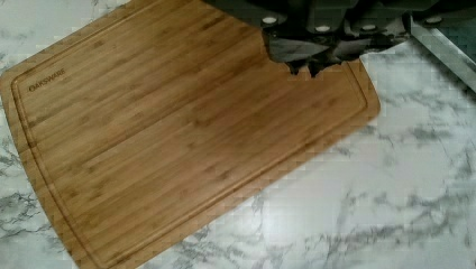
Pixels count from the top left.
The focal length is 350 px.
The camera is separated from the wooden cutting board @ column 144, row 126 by 16.6 in.
